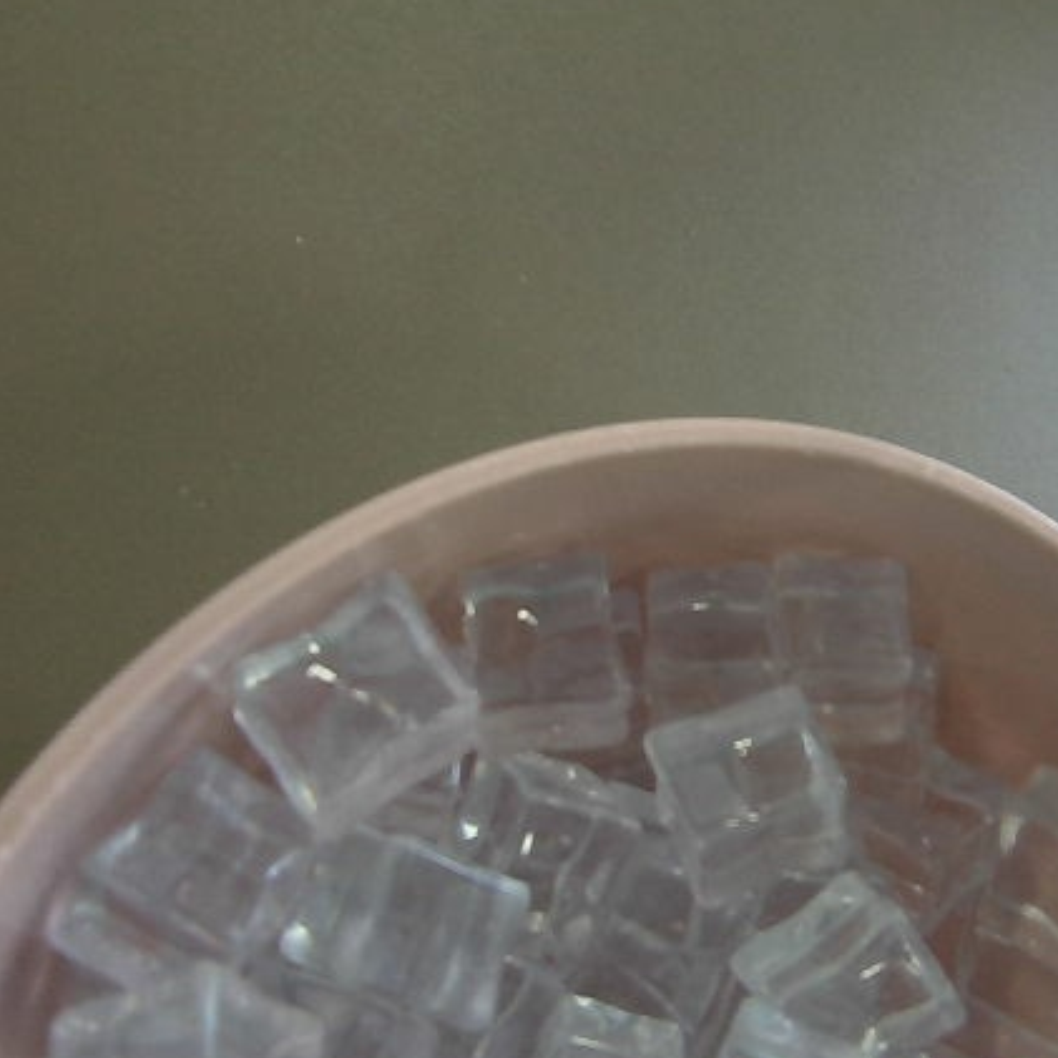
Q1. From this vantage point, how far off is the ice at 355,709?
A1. Somewhere near 145 mm.

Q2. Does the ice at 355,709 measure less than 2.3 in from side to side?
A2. Yes.

